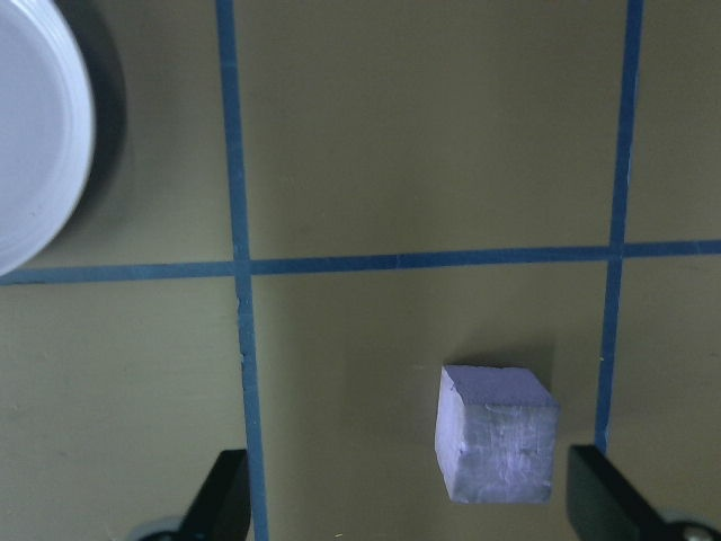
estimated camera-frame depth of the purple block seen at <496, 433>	297mm
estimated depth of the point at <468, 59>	299mm
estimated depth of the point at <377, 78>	299mm
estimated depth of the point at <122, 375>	331mm
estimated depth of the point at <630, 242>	337mm
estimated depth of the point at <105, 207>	307mm
